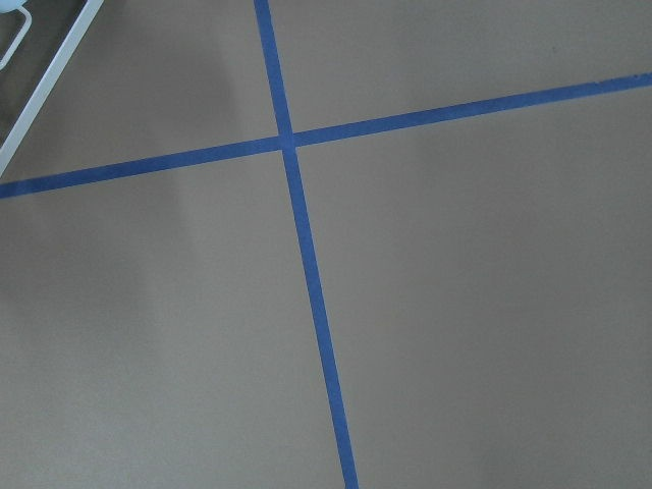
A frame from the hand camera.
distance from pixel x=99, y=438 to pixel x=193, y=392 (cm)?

About 7.4 cm, straight-line.

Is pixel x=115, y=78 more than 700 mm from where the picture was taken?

No

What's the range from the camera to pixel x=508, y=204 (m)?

About 0.352 m.

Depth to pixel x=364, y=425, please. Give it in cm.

35.2 cm or so.

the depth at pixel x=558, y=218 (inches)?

Around 14.0 in.

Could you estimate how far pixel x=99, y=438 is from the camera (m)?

Estimated at 0.338 m.

